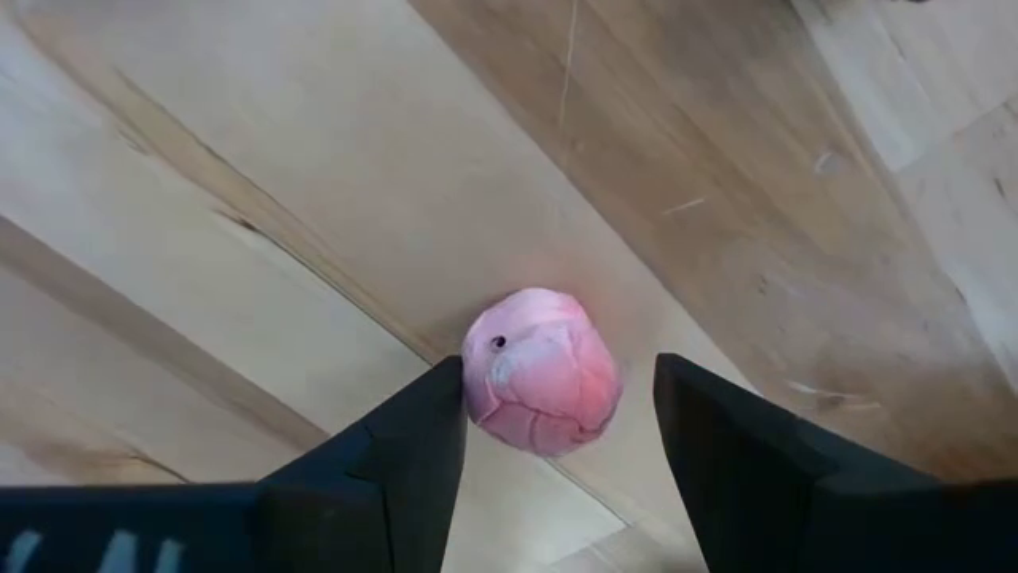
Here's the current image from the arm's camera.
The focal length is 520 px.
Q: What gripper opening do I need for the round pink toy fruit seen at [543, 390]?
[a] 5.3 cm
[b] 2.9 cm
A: b
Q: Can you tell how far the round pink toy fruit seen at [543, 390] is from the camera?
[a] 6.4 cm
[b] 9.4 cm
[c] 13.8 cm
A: b
